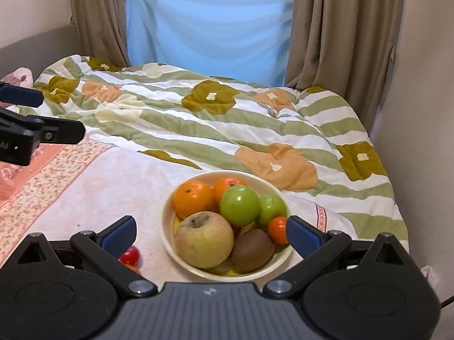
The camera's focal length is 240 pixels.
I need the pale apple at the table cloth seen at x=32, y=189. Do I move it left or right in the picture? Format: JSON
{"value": "left"}
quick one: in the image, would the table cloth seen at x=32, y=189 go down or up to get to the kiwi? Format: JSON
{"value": "down"}
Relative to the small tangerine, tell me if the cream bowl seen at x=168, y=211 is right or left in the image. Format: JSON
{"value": "left"}
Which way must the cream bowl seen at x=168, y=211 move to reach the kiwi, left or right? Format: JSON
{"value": "right"}
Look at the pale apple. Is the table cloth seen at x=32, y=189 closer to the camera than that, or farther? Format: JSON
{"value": "farther"}
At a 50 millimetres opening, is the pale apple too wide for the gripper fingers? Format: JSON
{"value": true}
